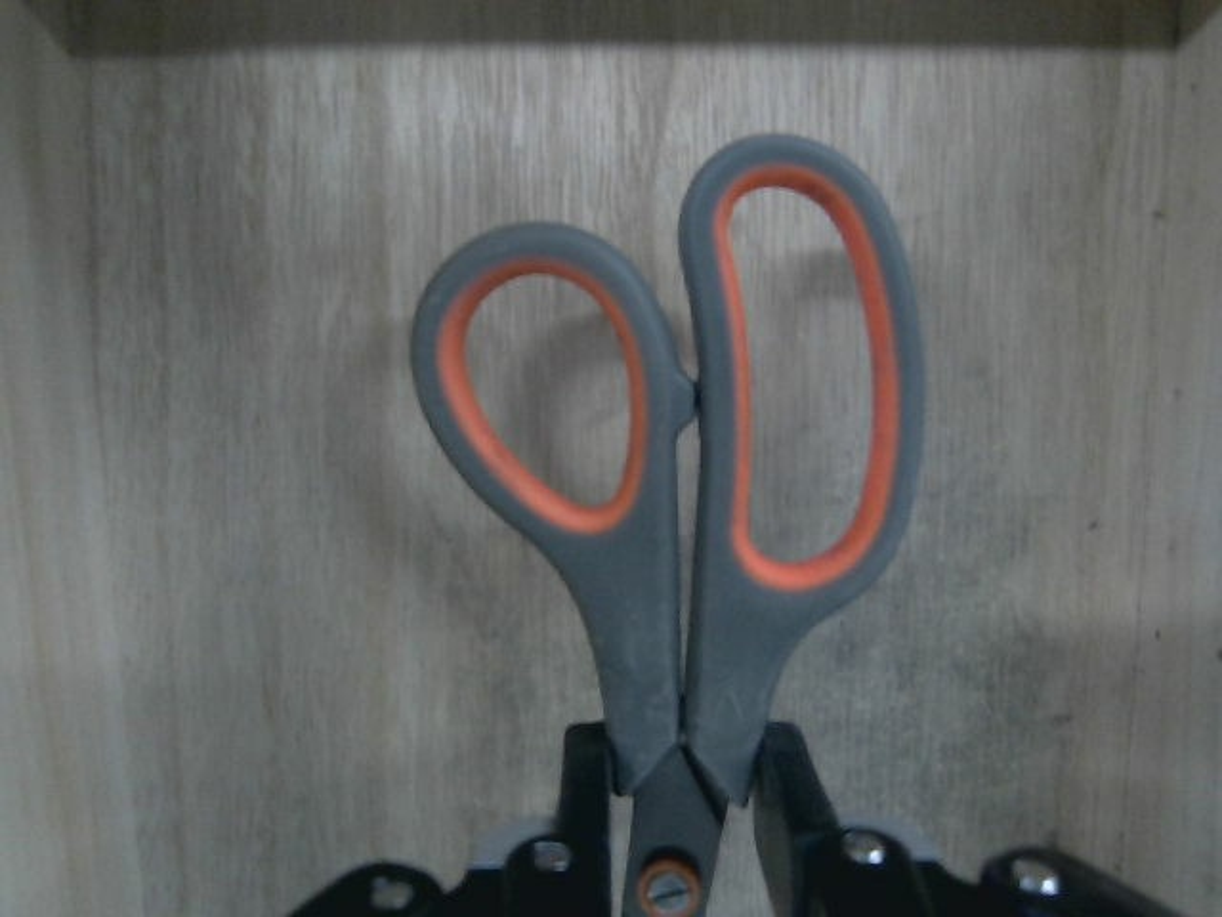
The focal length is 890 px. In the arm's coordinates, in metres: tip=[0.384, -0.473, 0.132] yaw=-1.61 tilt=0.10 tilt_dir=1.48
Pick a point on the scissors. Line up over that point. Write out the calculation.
Scissors: at (684, 725)
Where the gripper would land: (681, 781)
Error right in the image ≈ 0.001 m
Error up in the image ≈ 0.019 m
Image right, in the arm's axes = (cos(yaw), sin(yaw)) = (cos(-1.61), sin(-1.61)) = (-0.039, -0.999)
Image up, in the arm's axes = (-sin(yaw), cos(yaw)) = (0.999, -0.039)
Move = error right × image right + error up × image up = 0.001 × (-0.039, -0.999) + 0.019 × (0.999, -0.039) = (0.019, -0.002) m
Target = tip + move = (0.384, -0.473) + (0.019, -0.002) = (0.403, -0.475) m
Distance to move = √(0.019² + (-0.002)²) = 0.019 m
Already lined up (within 0.02 m)? 0.019 < 0.02, so yes
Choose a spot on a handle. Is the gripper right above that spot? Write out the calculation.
Handle: at (757, 602)
Where the gripper would land: (681, 781)
Error right in the image ≈ 0.012 m
Error up in the image ≈ 0.039 m
Image right, in the arm's axes = (cos(yaw), sin(yaw)) = (cos(-1.61), sin(-1.61)) = (-0.039, -0.999)
Image up, in the arm's axes = (-sin(yaw), cos(yaw)) = (0.999, -0.039)
Move = error right × image right + error up × image up = 0.012 × (-0.039, -0.999) + 0.039 × (0.999, -0.039) = (0.038, -0.014) m
Target = tip + move = (0.384, -0.473) + (0.038, -0.014) = (0.422, -0.487) m
Distance to move = √(0.038² + (-0.014)²) = 0.040 m
Lined up (within 0.02 m)? 0.040 ≥ 0.02, so no
